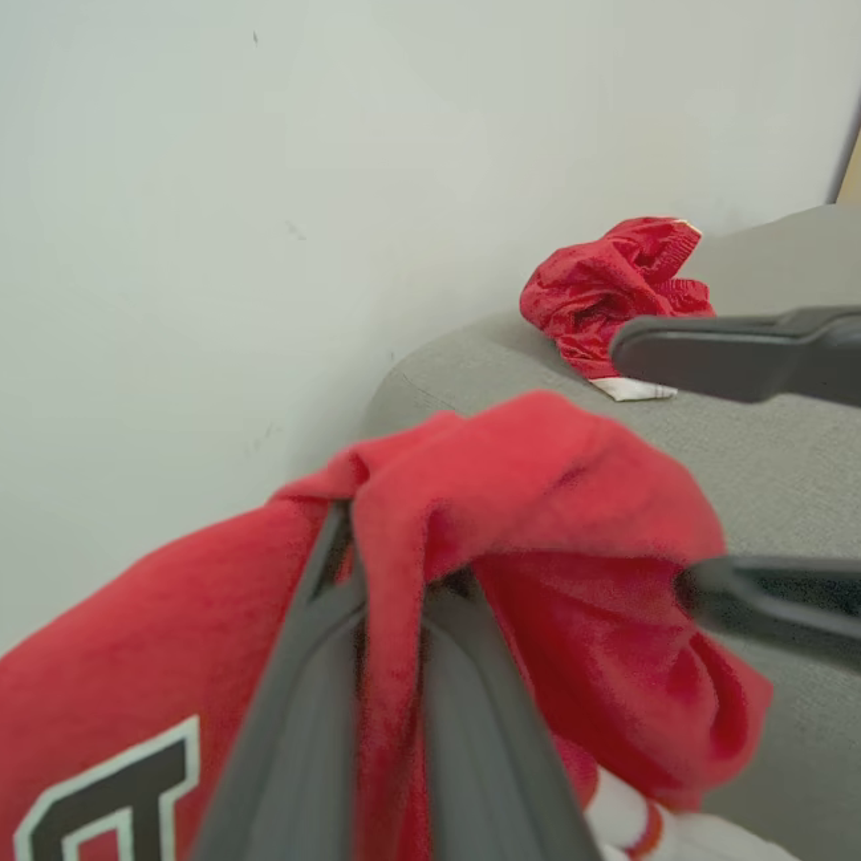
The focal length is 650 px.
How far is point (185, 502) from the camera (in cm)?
71.9
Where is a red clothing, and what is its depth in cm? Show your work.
Pixel: (609, 283)
Edge pixels: (549, 336), (698, 242)
Apparent size = sqrt((698 - 549)^2 + (336 - 242)^2) = 176 px
True size ≈ 14.1 cm
Depth = focal length * true size / apparent size = 650 * 14.1 / 176 = 52.1 cm
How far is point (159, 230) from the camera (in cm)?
57.3
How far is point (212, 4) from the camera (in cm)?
52.0
